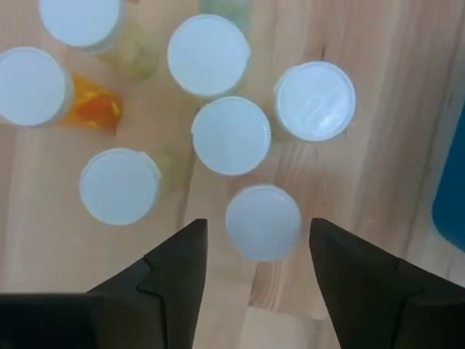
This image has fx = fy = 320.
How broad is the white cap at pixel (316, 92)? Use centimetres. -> Something like 2.7 centimetres.
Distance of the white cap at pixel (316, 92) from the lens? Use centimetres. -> Roughly 10.4 centimetres from the viewpoint.
